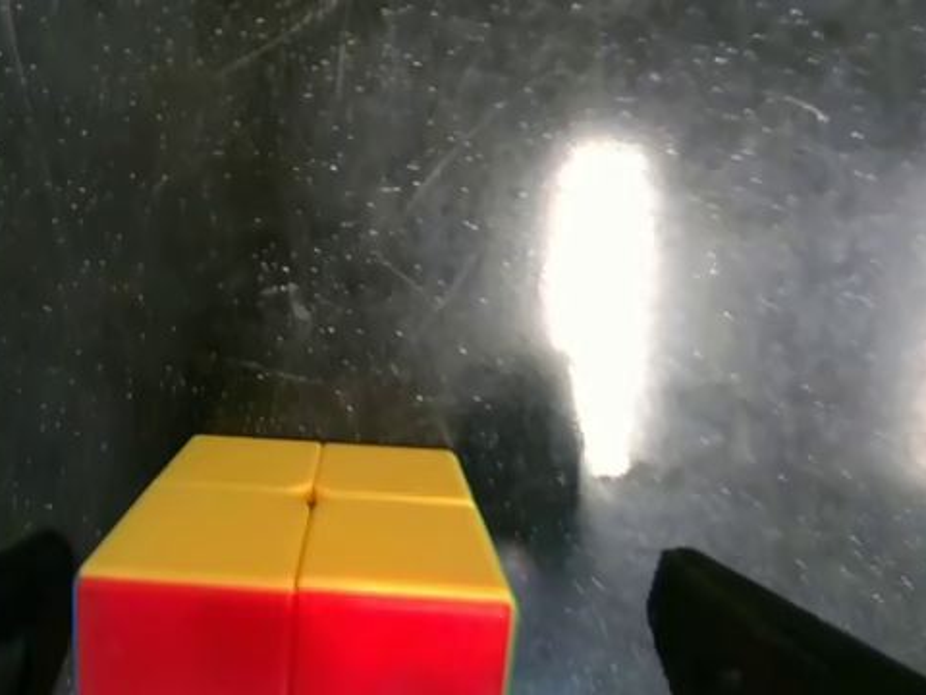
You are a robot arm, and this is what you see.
How long is a straight line from the fingertips to the small cube near x=186, y=582?

Around 3.6 cm.

